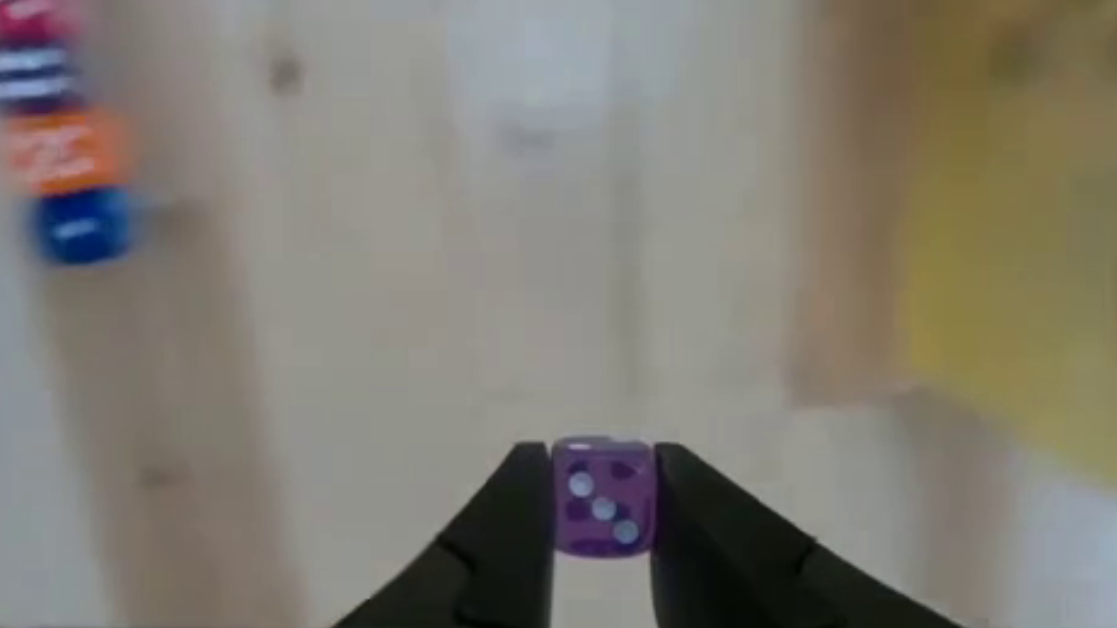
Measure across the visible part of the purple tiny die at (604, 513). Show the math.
True size ≈ 1.5 cm
Opposite edges: (604, 438), (604, 556)
Size in the image = 556 − 438 = 118 px
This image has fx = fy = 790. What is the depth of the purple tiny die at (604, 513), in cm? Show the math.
Depth = focal length × true size ÷ size in the image = 790 × 1.5 ÷ 118 = 10.0 cm
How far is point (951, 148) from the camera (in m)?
0.21
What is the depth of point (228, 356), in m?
0.17
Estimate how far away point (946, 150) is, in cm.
21.3
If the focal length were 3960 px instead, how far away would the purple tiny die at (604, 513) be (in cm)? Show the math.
Depth = focal length × true size ÷ size in the image = 3960 × 1.5 ÷ 118 = 50.3 cm
